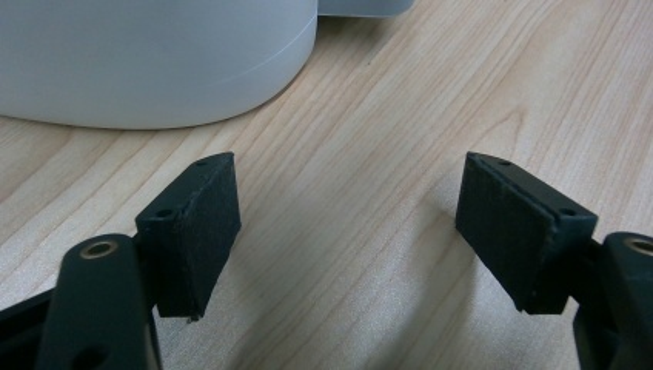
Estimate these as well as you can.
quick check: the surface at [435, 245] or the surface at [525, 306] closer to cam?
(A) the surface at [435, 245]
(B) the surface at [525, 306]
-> B
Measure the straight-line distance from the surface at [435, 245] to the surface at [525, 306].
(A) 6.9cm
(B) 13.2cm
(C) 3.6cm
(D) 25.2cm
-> C
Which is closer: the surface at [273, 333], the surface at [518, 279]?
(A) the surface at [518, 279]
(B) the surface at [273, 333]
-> A
